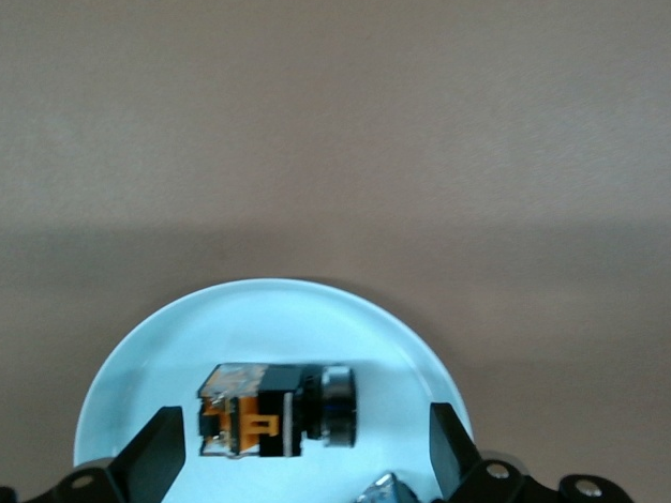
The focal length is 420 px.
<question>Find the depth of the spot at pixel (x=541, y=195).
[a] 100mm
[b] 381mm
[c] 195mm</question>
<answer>[c]</answer>
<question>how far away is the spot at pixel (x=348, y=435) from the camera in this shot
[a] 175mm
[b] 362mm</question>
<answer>[a]</answer>
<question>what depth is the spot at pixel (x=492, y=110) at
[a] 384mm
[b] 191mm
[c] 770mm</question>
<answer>[b]</answer>
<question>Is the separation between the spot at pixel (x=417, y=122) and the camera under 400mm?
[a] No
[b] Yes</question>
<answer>[b]</answer>
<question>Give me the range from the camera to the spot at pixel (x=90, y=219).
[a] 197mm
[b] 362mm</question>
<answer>[a]</answer>
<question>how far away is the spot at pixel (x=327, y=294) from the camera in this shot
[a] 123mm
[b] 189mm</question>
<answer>[b]</answer>
